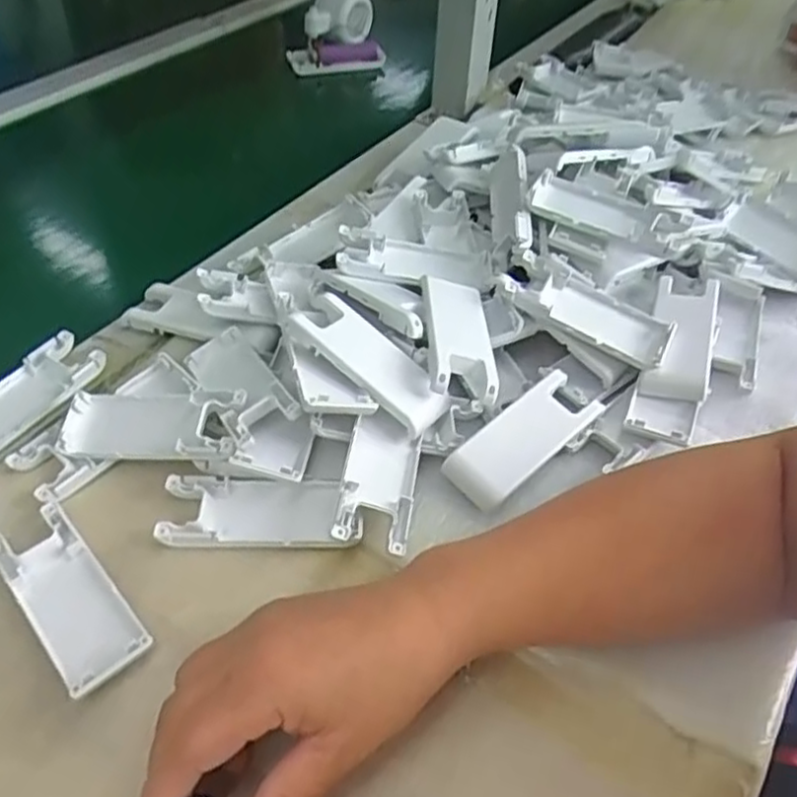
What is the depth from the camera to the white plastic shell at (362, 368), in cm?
40.7
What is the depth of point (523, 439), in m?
0.41
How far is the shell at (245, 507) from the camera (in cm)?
37.6
